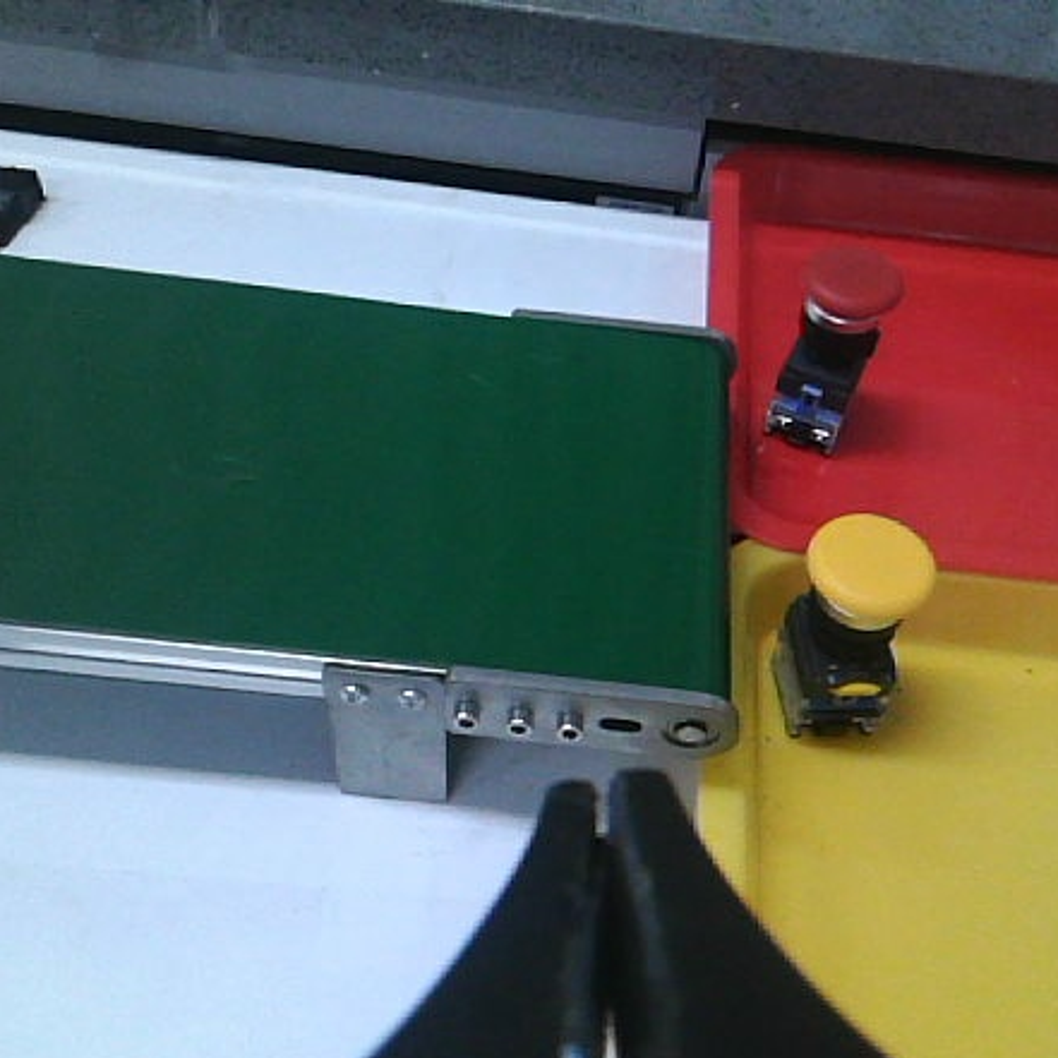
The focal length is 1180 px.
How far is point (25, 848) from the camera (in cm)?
34.9
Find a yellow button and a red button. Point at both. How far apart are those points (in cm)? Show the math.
Yellow button: at (867, 562), depth ≈ 34.7 cm
Red button: at (852, 281), depth ≈ 43.2 cm
Difference in the image plane ≈ 10.2 cm
Depth difference = 43.2 - 34.7 = 8.5 cm
Straight-line distance = sqrt(difference in the image plane^2 + depth difference^2) = sqrt(10.2^2 + 8.5^2) = 13.3 cm
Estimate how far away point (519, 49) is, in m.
0.517
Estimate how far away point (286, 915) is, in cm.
34.3
